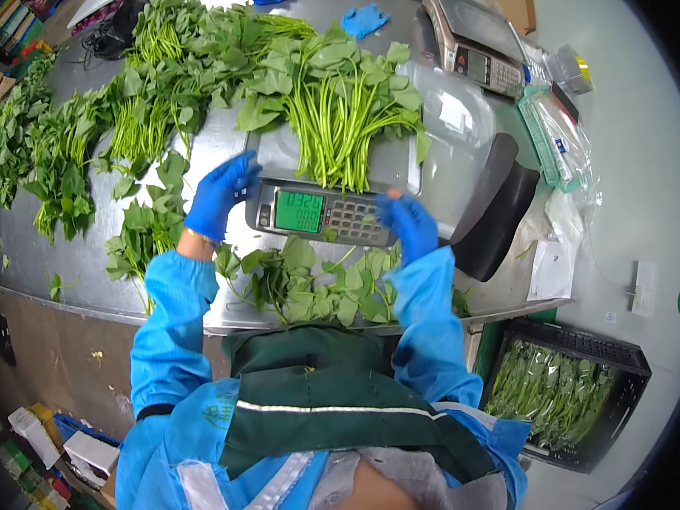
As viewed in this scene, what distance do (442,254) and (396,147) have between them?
239mm

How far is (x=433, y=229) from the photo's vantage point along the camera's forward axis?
36.5 cm

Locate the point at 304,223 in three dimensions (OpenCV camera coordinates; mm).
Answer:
(-71, -63, 518)

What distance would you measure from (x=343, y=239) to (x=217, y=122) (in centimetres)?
40.0

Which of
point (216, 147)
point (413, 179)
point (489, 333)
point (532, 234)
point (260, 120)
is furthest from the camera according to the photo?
point (489, 333)

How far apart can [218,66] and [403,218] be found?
528 mm

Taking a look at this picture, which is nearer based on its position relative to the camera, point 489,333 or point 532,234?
point 532,234

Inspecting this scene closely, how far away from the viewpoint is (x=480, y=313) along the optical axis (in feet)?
2.062

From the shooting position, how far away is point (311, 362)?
34.9 cm

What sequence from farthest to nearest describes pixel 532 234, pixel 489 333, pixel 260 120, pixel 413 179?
pixel 489 333 → pixel 532 234 → pixel 413 179 → pixel 260 120

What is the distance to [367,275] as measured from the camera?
565 millimetres

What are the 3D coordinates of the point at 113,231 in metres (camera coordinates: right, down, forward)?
(-0.573, -0.060, 0.477)

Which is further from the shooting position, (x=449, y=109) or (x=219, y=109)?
(x=449, y=109)

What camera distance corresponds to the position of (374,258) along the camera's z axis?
1.862 ft

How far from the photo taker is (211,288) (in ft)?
1.056

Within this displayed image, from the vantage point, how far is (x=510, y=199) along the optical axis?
606 millimetres

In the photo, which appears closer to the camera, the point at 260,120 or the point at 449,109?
the point at 260,120

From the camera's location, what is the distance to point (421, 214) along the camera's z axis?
36.3cm

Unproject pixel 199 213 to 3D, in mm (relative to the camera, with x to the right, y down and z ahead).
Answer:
(-176, -52, 292)

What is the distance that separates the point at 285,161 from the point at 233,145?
0.584 ft

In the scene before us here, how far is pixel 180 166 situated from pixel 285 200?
10.76 inches

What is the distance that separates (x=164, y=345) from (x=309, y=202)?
0.354 m

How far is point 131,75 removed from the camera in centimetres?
35.4
